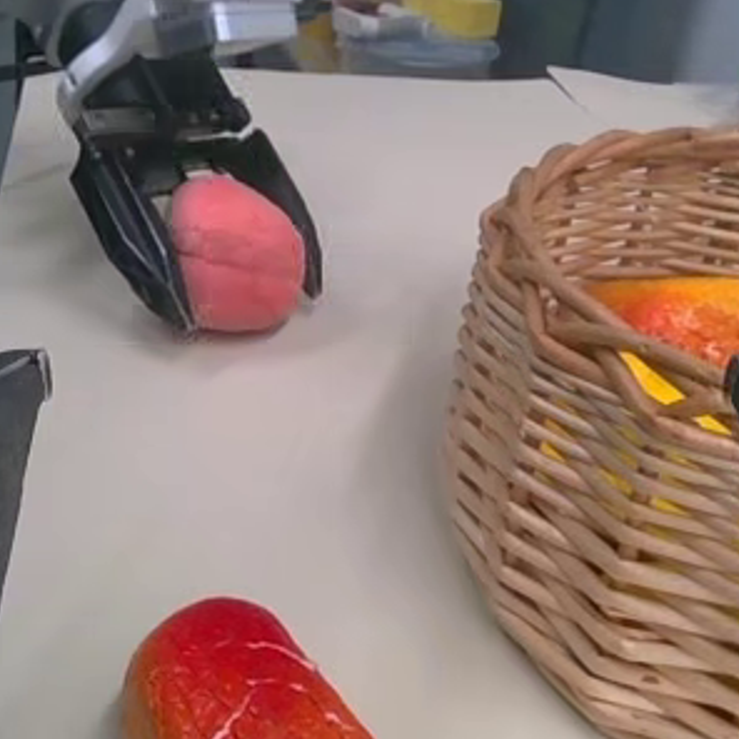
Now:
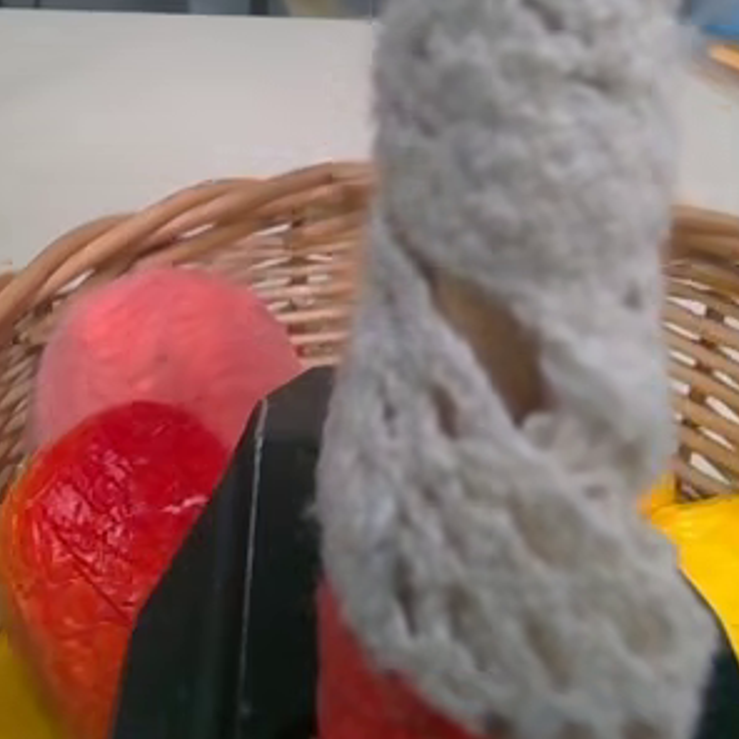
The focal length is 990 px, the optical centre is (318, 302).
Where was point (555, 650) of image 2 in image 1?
out of view
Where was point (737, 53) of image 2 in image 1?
out of view
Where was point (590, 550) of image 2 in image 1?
out of view
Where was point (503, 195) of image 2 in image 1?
out of view
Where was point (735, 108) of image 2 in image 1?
out of view
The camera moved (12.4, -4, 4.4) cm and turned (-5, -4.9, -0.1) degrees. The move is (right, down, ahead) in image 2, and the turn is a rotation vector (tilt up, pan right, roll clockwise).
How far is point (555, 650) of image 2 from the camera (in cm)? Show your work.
Match in image 1: out of view, so can't triangulate
Depth by eye ~ 5.3 cm
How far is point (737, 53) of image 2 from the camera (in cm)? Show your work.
Match in image 1: out of view, so can't triangulate
Depth by eye ~ 63.3 cm
